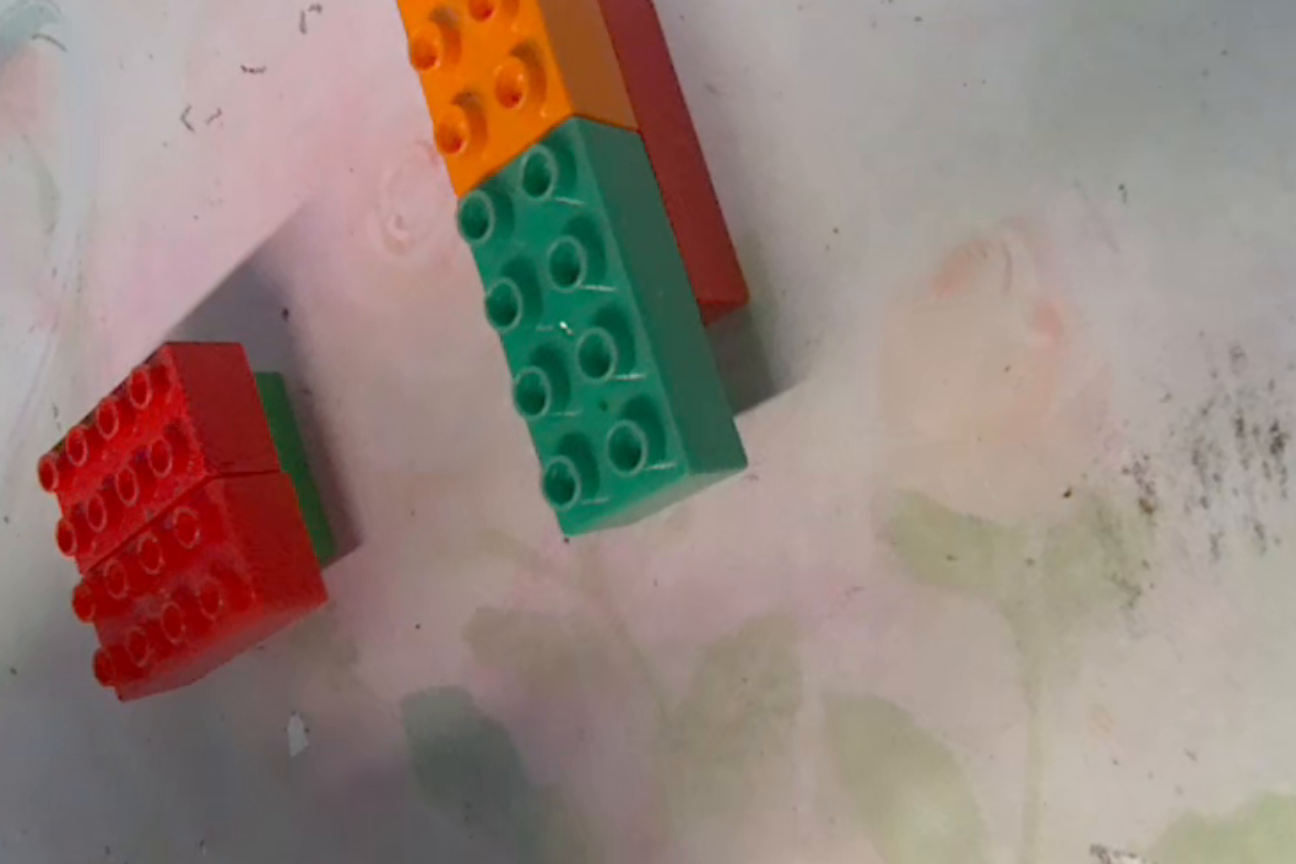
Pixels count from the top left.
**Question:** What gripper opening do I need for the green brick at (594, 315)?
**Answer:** ~37 mm

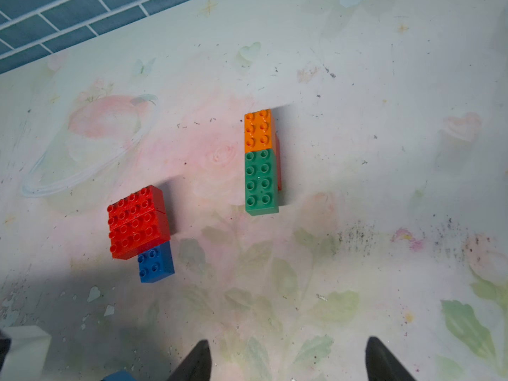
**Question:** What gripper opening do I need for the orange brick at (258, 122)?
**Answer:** ~34 mm

